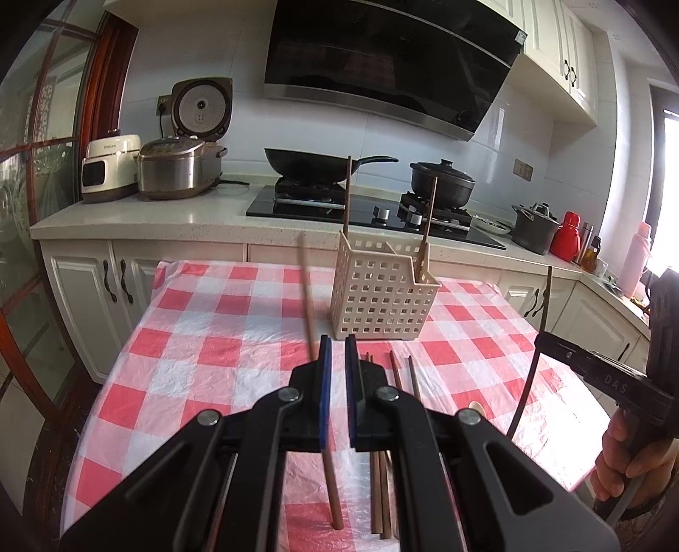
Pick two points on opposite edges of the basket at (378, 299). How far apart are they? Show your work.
True size ≈ 15.9 cm
Edges: (381, 338), (390, 237)
Apparent size = √((390 - 381)² + (338 - 237)²) = 101 px
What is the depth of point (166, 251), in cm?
51.0
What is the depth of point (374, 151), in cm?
102.7
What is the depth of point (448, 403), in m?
0.30
